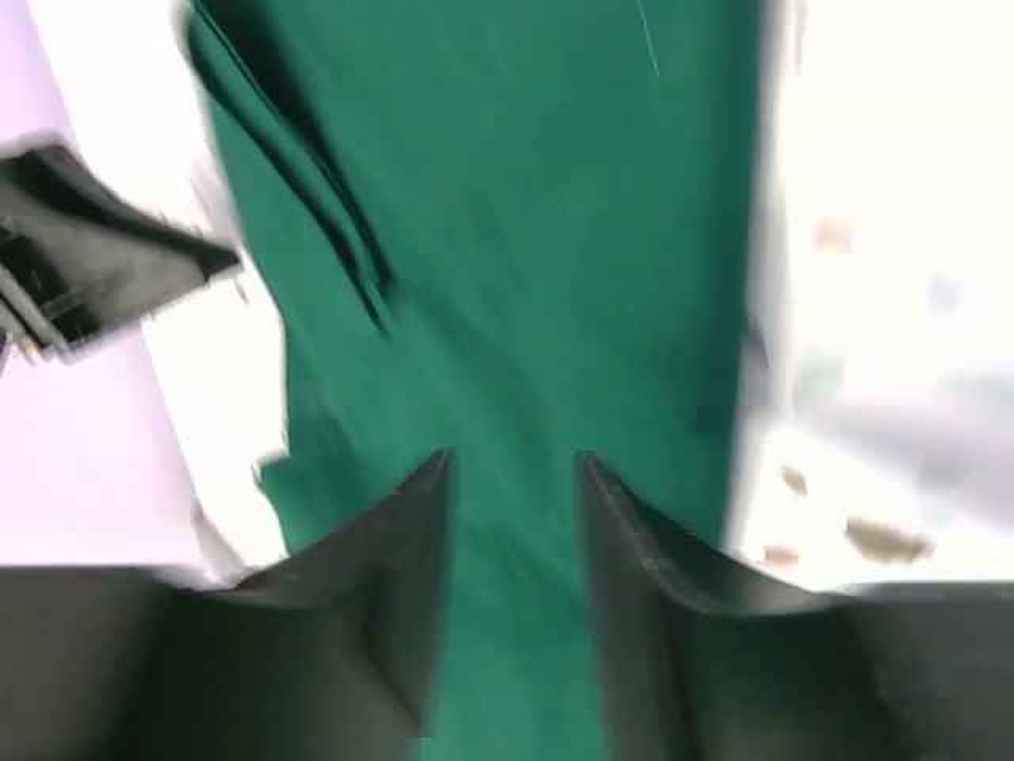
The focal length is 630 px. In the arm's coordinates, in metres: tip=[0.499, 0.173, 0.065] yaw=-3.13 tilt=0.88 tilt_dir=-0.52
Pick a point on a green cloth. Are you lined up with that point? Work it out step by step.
Green cloth: pixel (544, 159)
Going straight down, the gripper lands at: (645, 395)
Offset right in the image ~ -0.041 m
Offset up in the image ~ 0.061 m
Image right, in the arm's axes = (cos(yaw), sin(yaw)) = (cos(-3.13), sin(-3.13)) = (-1.000, -0.012)
Image up, in the arm's axes = (-sin(yaw), cos(yaw)) = (0.012, -1.000)
Move = offset right * image right + offset up * image up = -0.041 * (-1.000, -0.012) + 0.061 * (0.012, -1.000) = (0.042, -0.061) m
New position = tip + move = (0.499, 0.173) + (0.042, -0.061) = (0.541, 0.112) m
Length of the move = sqrt(0.042**2 + (-0.061)**2) = 0.074 m
Lined up (within 0.02 m)? 0.074 >= 0.02, so no
